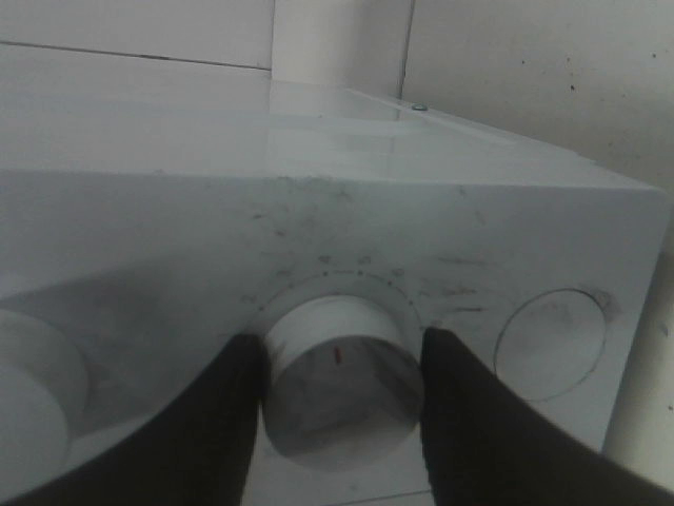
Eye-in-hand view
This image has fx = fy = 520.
Operator: In this image, how far are the gripper's fingertips from the round white dial?
Robot: 0.8 cm
